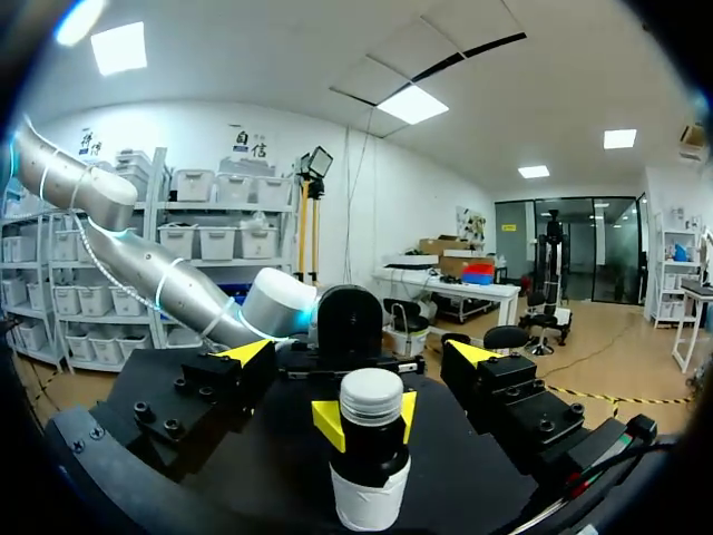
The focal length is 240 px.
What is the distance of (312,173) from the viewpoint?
1550mm

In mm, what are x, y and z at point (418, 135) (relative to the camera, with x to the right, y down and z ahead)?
(643, -1547, 2375)

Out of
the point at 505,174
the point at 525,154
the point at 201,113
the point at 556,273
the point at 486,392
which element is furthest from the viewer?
the point at 505,174

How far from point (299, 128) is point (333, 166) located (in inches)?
21.49

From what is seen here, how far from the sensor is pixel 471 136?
2.211 meters

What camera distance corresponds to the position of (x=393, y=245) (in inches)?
108.06

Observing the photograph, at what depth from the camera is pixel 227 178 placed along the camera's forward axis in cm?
137.1

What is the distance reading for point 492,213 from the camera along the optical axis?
4.087 metres

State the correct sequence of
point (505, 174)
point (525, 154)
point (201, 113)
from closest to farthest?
point (201, 113) < point (525, 154) < point (505, 174)

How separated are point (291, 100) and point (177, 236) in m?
1.573

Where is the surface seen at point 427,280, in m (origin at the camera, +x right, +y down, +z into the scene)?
(0.540, 0.103, 1.929)

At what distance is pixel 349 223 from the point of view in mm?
2391

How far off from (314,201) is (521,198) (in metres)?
3.976

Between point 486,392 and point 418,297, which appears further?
point 418,297

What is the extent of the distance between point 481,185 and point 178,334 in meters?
4.897

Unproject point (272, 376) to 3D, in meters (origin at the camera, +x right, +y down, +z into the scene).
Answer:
(-0.046, 0.055, 0.104)

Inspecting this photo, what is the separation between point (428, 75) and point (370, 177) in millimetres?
1338

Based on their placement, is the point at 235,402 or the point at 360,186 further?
the point at 360,186

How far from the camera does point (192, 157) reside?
4.820ft

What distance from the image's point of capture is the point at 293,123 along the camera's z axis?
193.8 cm

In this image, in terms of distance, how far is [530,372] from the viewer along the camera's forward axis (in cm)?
6.2

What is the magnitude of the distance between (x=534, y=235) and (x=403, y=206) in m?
2.802
